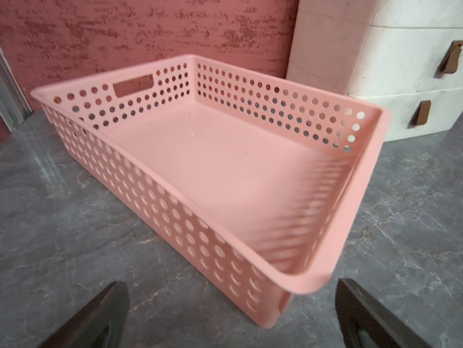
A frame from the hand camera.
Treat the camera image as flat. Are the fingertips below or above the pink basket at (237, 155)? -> Below.
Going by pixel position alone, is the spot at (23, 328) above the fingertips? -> No.
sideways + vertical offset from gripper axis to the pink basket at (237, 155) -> Right by 0.3 inches; down by 1.5 inches.
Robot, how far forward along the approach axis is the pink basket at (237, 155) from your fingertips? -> Around 8.7 inches.
